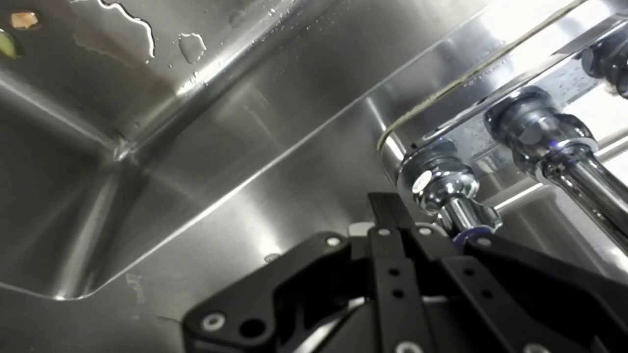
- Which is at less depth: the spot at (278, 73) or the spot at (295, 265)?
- the spot at (295, 265)
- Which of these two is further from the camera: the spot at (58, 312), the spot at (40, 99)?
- the spot at (40, 99)
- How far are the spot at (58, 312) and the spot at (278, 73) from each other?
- 9.1 in
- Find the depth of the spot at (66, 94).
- 12.3 in
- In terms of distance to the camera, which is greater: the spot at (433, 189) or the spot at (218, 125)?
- the spot at (218, 125)
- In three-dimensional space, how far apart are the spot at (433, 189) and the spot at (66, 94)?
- 12.5 in
